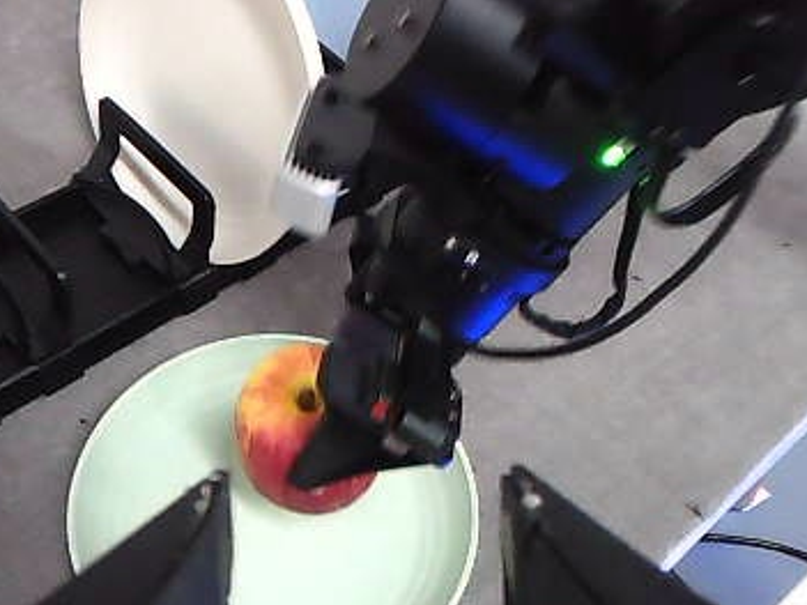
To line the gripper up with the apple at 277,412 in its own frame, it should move 4 cm to the left and 15 cm down.
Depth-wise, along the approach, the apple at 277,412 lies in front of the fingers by 32 cm.
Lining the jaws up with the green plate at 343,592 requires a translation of 1 cm to the left and 24 cm down.
